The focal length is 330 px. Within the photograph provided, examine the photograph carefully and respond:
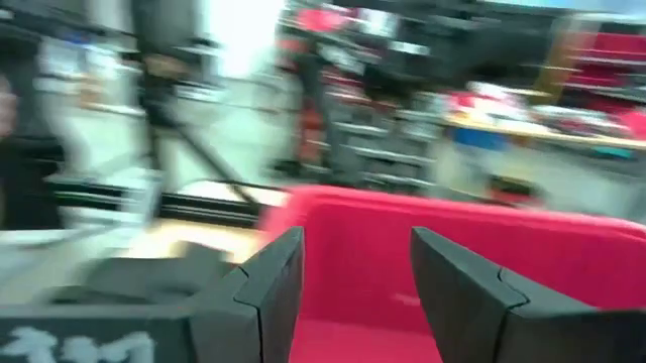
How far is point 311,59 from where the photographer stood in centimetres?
64.9

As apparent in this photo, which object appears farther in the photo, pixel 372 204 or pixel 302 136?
pixel 302 136

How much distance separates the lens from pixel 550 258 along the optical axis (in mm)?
358

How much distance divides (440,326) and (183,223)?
2.173ft

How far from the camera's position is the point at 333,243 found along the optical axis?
37.8 centimetres

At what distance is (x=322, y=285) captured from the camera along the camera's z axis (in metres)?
0.396

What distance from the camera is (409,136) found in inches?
81.34

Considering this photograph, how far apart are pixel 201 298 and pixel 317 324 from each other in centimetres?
40.3

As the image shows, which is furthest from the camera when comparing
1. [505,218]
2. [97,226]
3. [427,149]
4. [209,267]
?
[427,149]

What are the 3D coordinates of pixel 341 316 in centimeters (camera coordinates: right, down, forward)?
(2.2, 16.9, 41.4)

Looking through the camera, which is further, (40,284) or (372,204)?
(40,284)

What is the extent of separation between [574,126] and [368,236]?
2.256 m

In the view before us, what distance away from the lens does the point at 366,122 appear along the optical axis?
2088 millimetres

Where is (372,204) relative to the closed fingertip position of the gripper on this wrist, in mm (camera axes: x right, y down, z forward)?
(44, 6, 260)

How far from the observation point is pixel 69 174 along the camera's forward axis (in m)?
0.655

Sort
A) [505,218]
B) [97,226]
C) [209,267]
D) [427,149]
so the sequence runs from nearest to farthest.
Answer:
[505,218]
[209,267]
[97,226]
[427,149]

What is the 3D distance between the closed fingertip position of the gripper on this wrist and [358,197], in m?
0.269

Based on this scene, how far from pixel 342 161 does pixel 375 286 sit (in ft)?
0.878

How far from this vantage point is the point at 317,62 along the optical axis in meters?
0.648

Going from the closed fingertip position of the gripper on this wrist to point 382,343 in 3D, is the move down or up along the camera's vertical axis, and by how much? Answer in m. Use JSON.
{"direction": "down", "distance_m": 0.185}

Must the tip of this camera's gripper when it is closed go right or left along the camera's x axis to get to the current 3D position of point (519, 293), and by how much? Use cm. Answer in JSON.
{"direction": "right", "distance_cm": 2.7}

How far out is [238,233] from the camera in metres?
0.642

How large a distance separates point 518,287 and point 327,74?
0.634 metres

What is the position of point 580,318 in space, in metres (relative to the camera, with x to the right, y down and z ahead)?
(0.034, 0.018, 0.043)

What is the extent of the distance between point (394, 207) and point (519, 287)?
1.001 ft

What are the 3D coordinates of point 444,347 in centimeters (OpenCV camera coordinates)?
(3.0, 4.1, 8.2)
